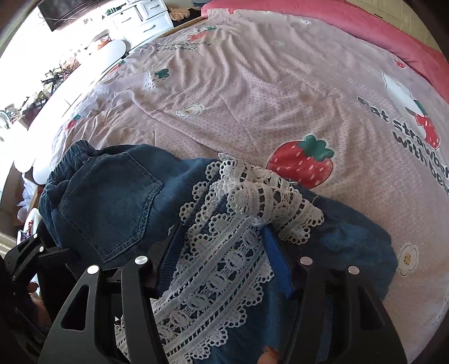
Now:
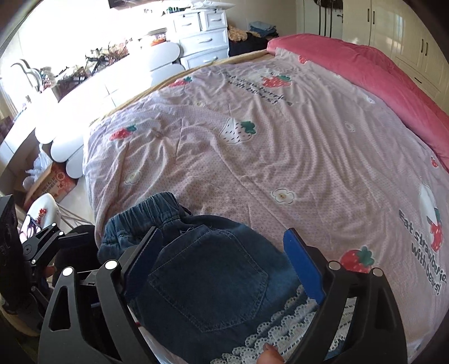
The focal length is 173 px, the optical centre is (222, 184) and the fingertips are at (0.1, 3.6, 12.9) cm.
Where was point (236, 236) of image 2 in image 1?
[130, 153]
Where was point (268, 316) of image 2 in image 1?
[162, 233]
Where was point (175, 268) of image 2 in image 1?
[78, 195]
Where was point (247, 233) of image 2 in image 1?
[144, 149]
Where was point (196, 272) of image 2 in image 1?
[96, 196]
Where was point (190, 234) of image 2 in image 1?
[91, 163]
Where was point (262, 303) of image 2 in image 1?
[149, 213]
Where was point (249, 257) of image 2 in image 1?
[144, 170]
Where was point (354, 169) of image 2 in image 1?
[279, 68]
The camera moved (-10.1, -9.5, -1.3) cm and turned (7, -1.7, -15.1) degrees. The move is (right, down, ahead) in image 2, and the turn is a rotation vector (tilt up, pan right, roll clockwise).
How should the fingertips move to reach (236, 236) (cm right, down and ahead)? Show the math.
In image 1: (130, 153)
Lens distortion: too large to triangulate
Depth ≈ 18.6 cm
Right of the camera ≈ 1.5 cm
Down from the camera ≈ 5.8 cm
From the fingertips = (right, down, depth) - fingertips = (1.5, 5.8, 18.6) - (0.1, 3.6, 12.9) = (1.4, 2.2, 5.7) cm
If I closed now, would that point be between the fingertips? no
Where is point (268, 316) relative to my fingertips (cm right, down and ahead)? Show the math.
In image 1: (162, 233)
Lens distortion: too large to triangulate
Depth ≈ 13.0 cm
Right of the camera ≈ 4.6 cm
Down from the camera ≈ 13.3 cm
From the fingertips = (right, down, depth) - fingertips = (4.6, 13.3, 13.0) - (0.1, 3.6, 12.9) = (4.5, 9.7, 0.1) cm
If I closed now, would that point be between the fingertips? no
